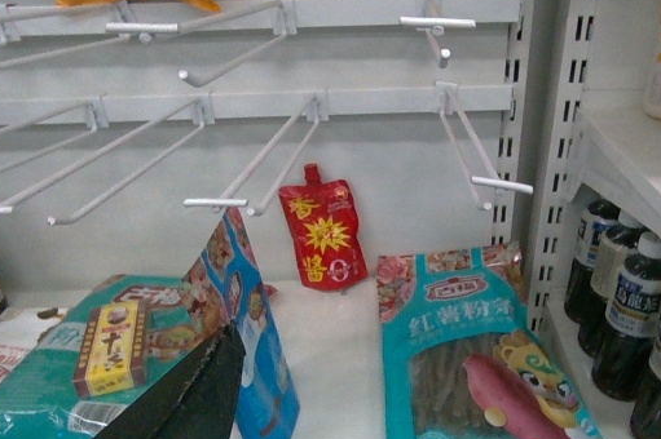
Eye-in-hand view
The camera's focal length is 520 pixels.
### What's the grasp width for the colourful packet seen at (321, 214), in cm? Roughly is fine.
roughly 9 cm

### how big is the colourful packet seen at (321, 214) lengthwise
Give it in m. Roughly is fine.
roughly 0.17 m

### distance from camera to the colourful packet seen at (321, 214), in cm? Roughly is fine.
roughly 69 cm

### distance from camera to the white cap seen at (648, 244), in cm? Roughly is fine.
roughly 54 cm

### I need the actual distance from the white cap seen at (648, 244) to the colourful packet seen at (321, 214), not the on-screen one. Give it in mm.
roughly 394 mm

